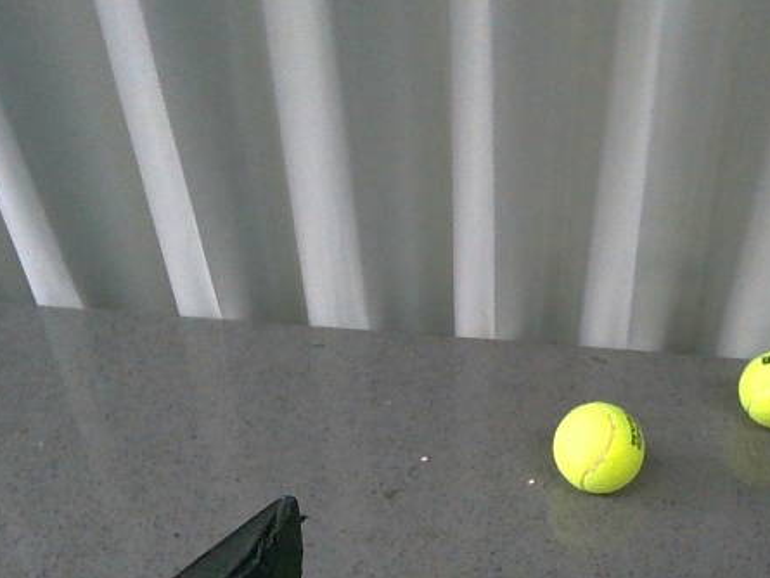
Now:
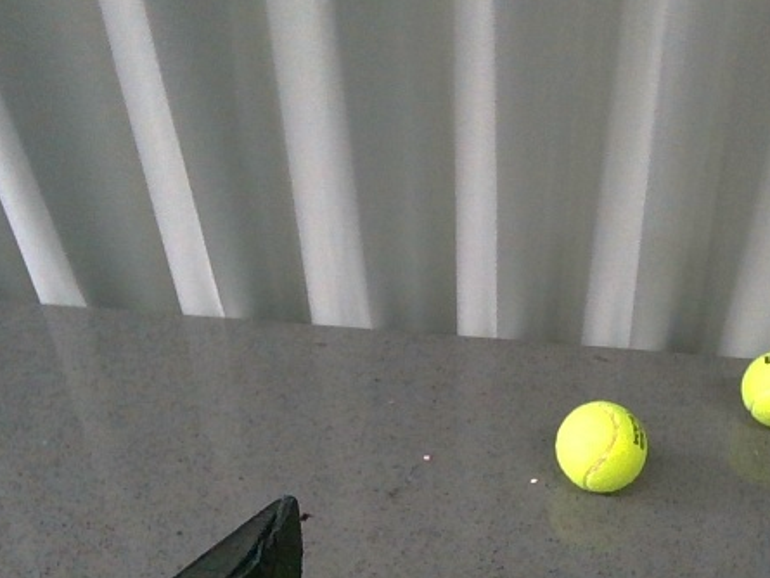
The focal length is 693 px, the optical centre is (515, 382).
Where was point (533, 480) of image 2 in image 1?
[531, 481]
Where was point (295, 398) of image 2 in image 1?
[292, 400]
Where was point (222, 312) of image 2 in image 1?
[219, 313]
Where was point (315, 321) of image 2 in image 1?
[313, 322]
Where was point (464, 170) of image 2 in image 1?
[461, 171]
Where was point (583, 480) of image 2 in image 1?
[581, 481]
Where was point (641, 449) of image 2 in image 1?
[638, 449]
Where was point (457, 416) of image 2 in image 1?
[455, 417]
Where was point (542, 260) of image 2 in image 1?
[539, 261]
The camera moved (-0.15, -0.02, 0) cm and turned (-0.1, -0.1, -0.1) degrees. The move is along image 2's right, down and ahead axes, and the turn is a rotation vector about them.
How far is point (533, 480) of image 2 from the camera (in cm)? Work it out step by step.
Match in image 1: (531, 481)
Lens distortion: small
Corrected for the turn = (531, 481) rotated by (0.1, 0.1, 0.1) degrees = (532, 480)
Parallax in x = 532 - 533 = -1 px, too small to triangulate
Depth ≈ 52.8 cm
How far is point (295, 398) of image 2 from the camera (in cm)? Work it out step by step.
Match in image 1: (292, 400)
Lens distortion: small
Corrected for the turn = (292, 400) rotated by (0.1, 0.1, 0.1) degrees = (293, 398)
Parallax in x = 293 - 295 = -2 px, too small to triangulate
Depth ≈ 61.0 cm
